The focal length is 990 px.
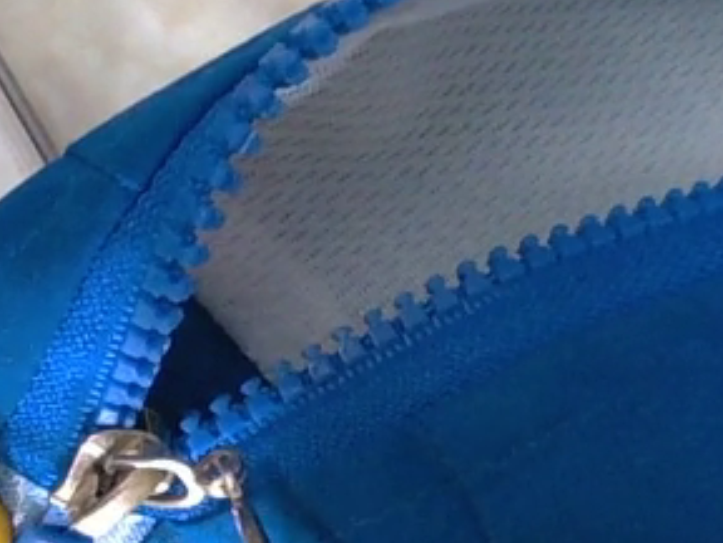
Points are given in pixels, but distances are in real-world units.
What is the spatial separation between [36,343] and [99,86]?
163mm

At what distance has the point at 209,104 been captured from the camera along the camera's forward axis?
0.320ft

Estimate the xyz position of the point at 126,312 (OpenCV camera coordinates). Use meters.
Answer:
(-0.022, 0.004, 0.092)

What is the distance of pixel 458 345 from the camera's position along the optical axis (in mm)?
129

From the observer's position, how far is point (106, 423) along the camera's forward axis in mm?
96

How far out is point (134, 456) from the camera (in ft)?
0.32

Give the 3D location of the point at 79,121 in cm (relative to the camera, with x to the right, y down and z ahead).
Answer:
(-7.1, -3.7, 24.3)

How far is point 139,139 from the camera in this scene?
0.10 meters

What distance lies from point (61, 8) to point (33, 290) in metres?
0.18

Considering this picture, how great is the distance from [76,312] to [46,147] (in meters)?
0.16

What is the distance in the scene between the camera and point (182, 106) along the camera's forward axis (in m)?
0.10

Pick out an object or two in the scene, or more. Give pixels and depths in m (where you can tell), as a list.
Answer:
- slider [116,473]: 0.099 m
- plastic teeth [505,267]

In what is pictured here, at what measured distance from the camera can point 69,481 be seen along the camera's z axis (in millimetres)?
97

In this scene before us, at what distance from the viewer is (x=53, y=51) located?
0.823ft

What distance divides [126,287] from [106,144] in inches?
0.55
